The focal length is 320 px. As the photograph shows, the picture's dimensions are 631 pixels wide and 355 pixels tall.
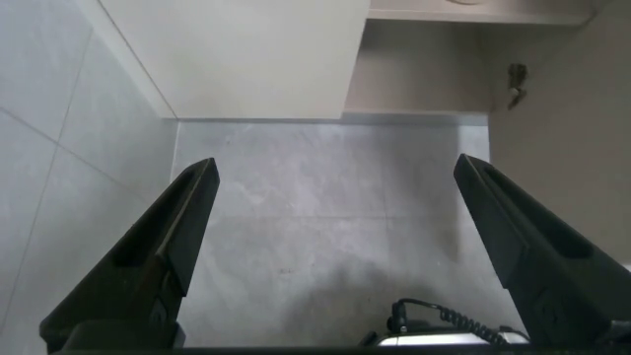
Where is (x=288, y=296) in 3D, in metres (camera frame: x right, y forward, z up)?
(-0.056, 0.743, -0.259)

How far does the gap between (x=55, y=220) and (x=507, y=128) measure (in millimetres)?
848

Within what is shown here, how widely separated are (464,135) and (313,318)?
63.9 centimetres

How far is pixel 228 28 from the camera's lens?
1.654 ft

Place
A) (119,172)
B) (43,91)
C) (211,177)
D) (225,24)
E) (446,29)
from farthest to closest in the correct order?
1. (446,29)
2. (119,172)
3. (225,24)
4. (43,91)
5. (211,177)

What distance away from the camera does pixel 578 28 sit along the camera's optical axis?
51.7cm

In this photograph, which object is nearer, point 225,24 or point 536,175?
point 225,24

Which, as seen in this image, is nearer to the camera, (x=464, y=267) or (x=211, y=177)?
(x=211, y=177)

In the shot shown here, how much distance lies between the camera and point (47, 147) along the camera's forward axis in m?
0.427

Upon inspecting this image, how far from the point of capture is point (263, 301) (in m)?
0.738

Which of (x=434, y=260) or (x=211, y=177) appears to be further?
(x=434, y=260)

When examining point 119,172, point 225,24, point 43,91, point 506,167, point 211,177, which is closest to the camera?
point 211,177

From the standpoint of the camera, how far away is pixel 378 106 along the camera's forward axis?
0.741 m

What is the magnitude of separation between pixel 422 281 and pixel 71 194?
71.8 centimetres

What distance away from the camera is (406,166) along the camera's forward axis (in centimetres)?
85.8

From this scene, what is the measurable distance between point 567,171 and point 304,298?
0.577m

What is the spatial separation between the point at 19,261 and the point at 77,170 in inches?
5.87

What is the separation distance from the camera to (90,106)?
1.649ft

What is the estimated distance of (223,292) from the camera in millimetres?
741

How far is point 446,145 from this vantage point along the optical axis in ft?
2.904

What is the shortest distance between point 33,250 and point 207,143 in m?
0.479

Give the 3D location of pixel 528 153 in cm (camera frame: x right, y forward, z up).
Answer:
(43.3, 62.9, 6.3)

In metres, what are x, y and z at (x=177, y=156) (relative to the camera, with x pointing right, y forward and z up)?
(-0.344, 0.817, 0.072)
